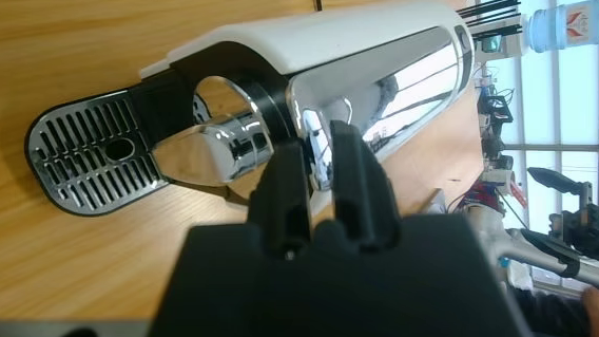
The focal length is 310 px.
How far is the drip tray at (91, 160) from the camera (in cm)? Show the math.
True size ≈ 8.3 cm
Edge pixels: (67, 104), (114, 209)
Size in the image = √((114 - 67)² + (209 - 104)²) = 115 px
Distance from the camera = focal length · true size / size in the image = 310 · 8.3 / 115 = 22.4 cm
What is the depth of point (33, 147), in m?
0.206
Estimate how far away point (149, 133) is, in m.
0.253
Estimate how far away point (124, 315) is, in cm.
27.2
